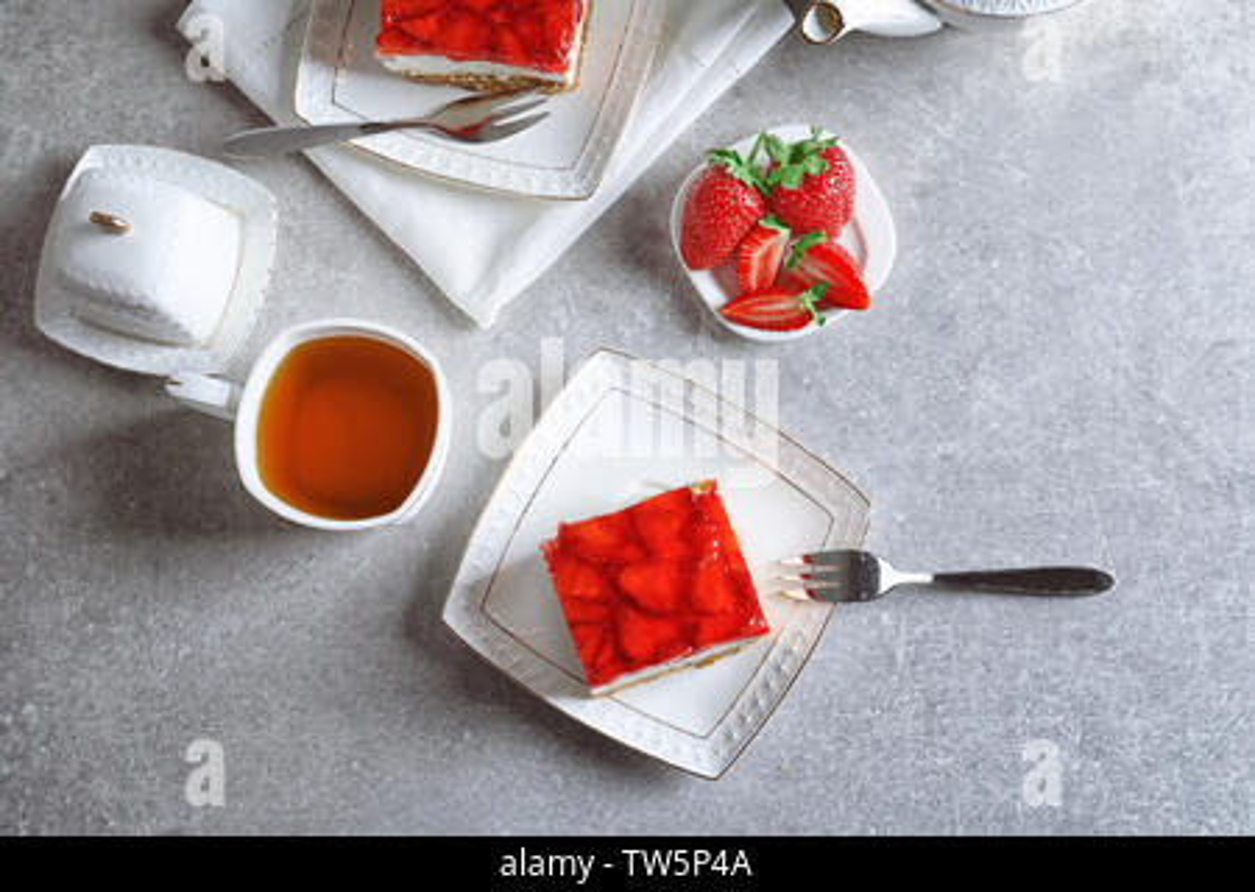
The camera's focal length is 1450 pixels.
[INFO] the strawberry cake slice located at column 653, row 589 z distance from camera: 25.2 inches
[INFO] line length the silver fork located at column 885, row 578 to the white teacup located at column 252, row 408: 11.7 inches
[INFO] 3D distance between the white plate with cake located at column 651, row 564 and pixel column 1075, row 196: 11.0 inches
